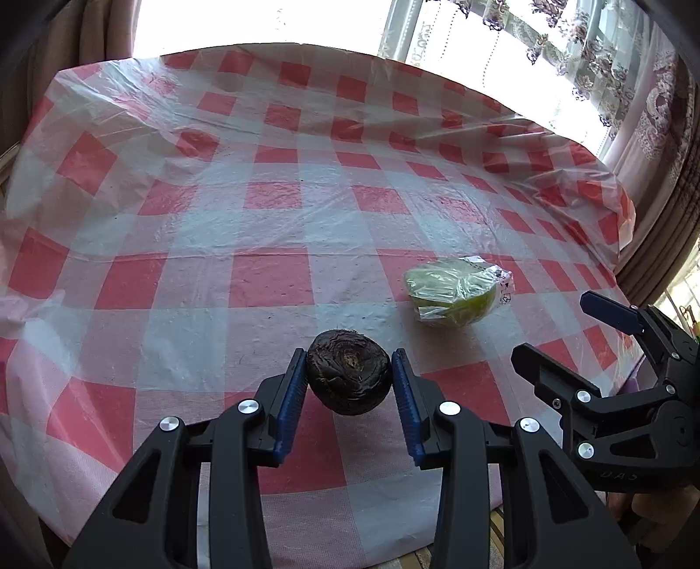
how wide is the dark fruit, more than 80 mm? Answer in JSON. Answer: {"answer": false}
